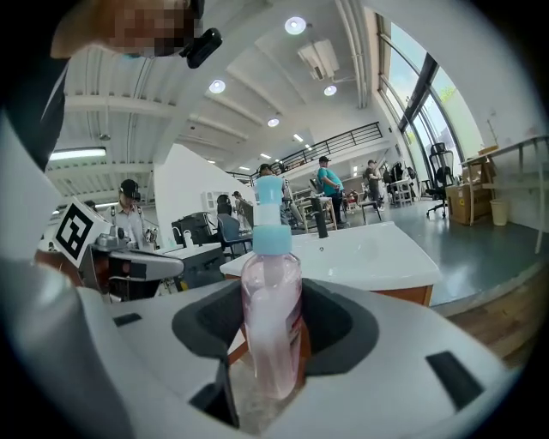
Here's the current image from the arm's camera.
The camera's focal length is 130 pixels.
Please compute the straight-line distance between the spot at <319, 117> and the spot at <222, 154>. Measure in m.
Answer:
Somewhere around 6.21 m.
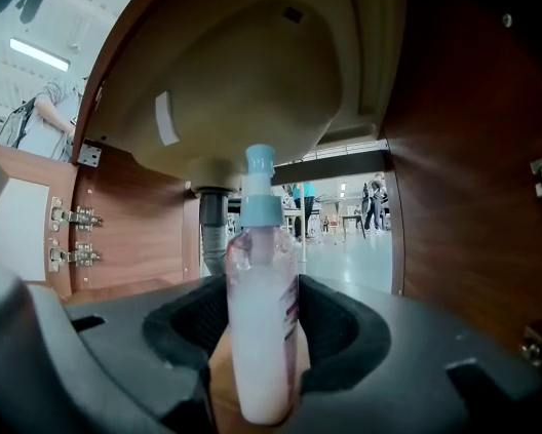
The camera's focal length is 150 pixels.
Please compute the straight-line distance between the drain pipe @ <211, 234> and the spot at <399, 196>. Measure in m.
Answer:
Somewhere around 0.31 m.
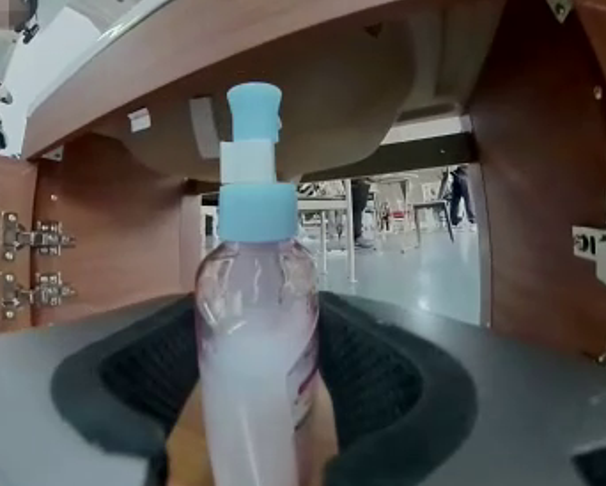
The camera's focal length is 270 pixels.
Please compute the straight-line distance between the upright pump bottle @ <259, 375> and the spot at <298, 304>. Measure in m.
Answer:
Somewhere around 0.03 m.
